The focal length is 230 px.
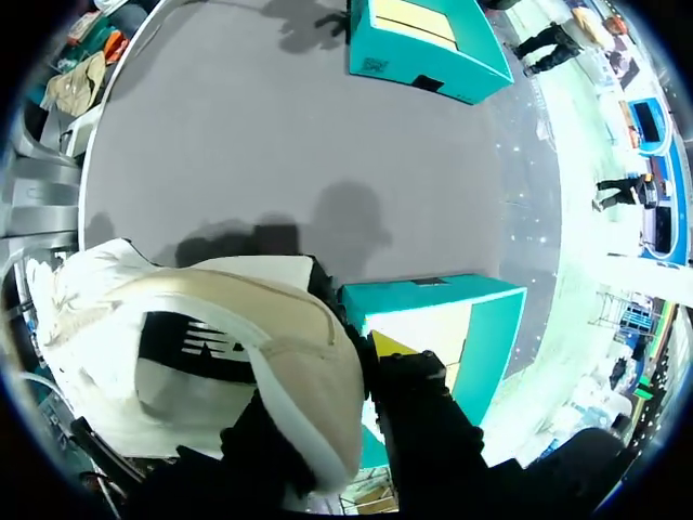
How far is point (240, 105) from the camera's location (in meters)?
0.309

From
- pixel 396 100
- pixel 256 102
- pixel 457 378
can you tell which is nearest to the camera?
pixel 256 102

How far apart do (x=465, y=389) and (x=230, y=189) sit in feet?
2.101

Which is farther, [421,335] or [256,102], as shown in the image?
[421,335]

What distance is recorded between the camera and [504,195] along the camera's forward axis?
0.444 m

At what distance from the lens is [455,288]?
13.09 inches

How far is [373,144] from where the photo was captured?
1.207 feet

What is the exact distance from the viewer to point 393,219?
390mm

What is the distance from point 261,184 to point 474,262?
0.439 m

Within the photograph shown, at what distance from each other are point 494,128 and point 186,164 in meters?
0.661

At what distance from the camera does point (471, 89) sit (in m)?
0.338

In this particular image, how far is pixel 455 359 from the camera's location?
45.3cm

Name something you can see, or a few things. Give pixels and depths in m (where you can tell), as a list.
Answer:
- shoebox [433,319]: 0.424 m
- shoe [218,359]

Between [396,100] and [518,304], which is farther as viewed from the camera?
[396,100]

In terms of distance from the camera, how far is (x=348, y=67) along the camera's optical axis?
341 millimetres

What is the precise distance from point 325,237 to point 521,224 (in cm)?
48.6

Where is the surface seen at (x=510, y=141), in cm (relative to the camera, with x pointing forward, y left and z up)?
(43.8, -40.9, 27.9)

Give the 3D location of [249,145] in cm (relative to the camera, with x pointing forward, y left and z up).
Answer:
(32.4, 16.8, 17.1)
